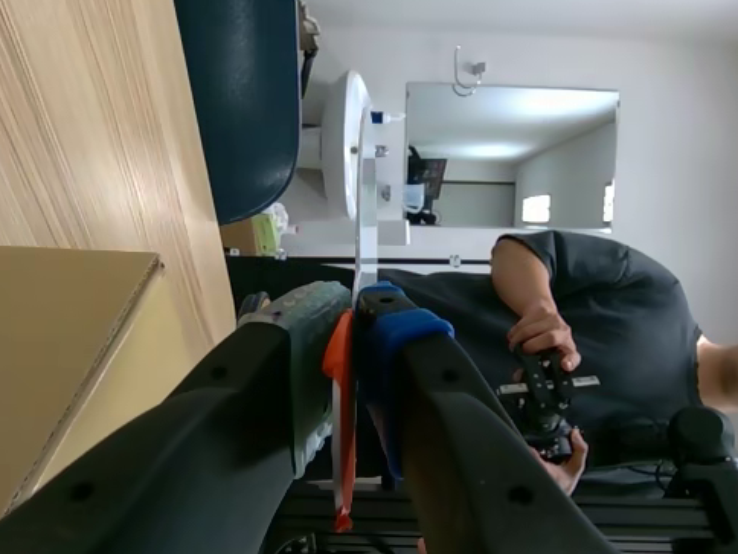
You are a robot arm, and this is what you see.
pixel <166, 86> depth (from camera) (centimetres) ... 44.5
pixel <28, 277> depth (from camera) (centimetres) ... 17.8
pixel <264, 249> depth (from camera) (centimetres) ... 208.6
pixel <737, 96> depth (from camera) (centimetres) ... 246.9
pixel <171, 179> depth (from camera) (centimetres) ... 46.1
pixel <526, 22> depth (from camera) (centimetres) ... 239.1
